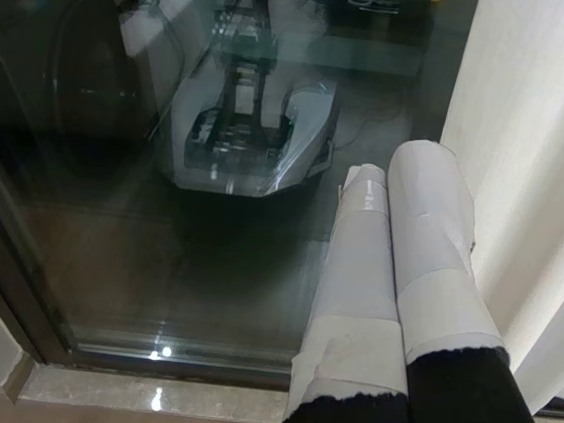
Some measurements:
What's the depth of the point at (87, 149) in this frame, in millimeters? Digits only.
808

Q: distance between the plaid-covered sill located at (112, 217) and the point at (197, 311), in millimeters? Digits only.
No plaid-covered sill in this image

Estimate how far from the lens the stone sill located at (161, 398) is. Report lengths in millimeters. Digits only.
1211

